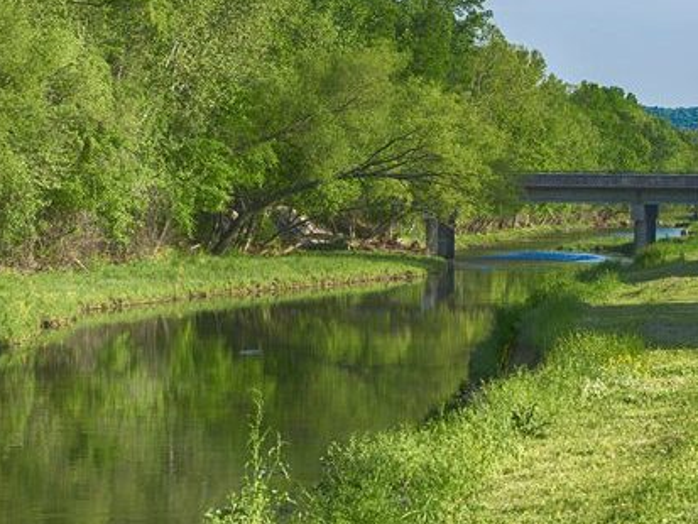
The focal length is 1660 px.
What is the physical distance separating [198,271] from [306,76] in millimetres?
14420

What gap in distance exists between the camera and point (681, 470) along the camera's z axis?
15.5 m

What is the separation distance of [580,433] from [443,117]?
5727 centimetres

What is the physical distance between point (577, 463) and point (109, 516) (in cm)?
673

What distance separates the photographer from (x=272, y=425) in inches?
1136

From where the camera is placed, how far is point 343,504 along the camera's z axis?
53.3 feet

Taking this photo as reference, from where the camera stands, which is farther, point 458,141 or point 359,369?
point 458,141

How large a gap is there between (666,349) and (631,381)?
447 cm

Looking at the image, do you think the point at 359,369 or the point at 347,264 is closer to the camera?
the point at 359,369

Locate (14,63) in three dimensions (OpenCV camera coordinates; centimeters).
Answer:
(-865, -515, 4355)

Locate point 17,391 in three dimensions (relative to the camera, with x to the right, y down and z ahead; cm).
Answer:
(-669, 262, 3418)

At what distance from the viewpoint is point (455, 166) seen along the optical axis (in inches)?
2942

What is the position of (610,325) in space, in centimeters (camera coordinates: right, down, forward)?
(521, 126, 3276)

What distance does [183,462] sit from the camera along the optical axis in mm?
25129

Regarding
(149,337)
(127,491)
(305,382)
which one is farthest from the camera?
(149,337)

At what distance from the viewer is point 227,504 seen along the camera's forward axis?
2108 centimetres

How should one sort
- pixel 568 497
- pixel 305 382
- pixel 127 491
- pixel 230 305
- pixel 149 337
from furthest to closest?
pixel 230 305, pixel 149 337, pixel 305 382, pixel 127 491, pixel 568 497

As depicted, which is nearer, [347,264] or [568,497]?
[568,497]

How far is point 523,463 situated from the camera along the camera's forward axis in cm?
1784

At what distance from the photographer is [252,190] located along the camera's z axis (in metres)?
74.5

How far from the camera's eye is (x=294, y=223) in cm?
7974

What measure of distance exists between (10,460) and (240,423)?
4.72 metres

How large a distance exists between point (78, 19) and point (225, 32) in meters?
10.0
